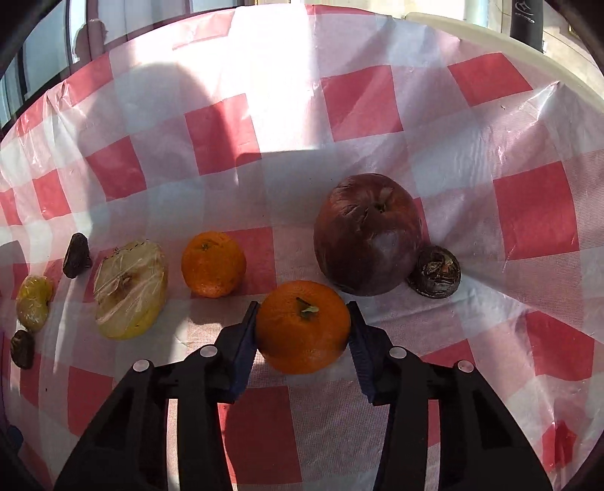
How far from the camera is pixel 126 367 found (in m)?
0.099

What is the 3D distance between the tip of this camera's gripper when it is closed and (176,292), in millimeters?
85

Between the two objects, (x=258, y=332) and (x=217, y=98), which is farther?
(x=217, y=98)

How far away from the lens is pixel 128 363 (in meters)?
0.101

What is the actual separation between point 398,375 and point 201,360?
6.8 centimetres

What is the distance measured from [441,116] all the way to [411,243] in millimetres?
102

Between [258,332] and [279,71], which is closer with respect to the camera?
[258,332]

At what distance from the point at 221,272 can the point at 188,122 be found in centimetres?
12.1

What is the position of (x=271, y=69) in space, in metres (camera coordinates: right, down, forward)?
(-0.023, -0.128, 0.127)

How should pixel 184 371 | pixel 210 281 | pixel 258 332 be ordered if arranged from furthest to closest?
1. pixel 210 281
2. pixel 258 332
3. pixel 184 371

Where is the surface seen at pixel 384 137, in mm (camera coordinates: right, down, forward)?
(59, -83, 148)

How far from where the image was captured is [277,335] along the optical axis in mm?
90

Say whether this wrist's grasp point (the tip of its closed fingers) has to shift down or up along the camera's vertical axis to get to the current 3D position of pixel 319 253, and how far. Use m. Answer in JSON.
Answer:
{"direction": "up", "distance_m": 0.035}

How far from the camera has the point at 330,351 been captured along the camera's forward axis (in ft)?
0.298

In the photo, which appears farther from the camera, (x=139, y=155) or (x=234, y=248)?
(x=139, y=155)

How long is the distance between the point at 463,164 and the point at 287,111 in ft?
0.418

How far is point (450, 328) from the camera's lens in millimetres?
119

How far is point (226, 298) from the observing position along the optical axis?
133mm

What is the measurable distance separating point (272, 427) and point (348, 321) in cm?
6.6

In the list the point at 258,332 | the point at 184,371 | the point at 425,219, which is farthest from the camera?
the point at 425,219

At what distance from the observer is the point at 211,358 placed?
0.070 meters

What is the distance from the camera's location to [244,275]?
145 mm

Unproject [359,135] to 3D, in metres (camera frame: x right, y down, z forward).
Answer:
(0.041, -0.083, 0.149)

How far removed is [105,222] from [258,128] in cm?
17.7

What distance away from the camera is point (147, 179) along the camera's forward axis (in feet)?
0.545

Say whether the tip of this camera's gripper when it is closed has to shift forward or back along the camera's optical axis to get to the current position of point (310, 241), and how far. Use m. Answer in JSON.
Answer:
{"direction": "forward", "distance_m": 0.033}

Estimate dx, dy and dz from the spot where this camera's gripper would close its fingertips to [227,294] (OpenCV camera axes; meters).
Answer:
(-0.047, -0.010, 0.006)
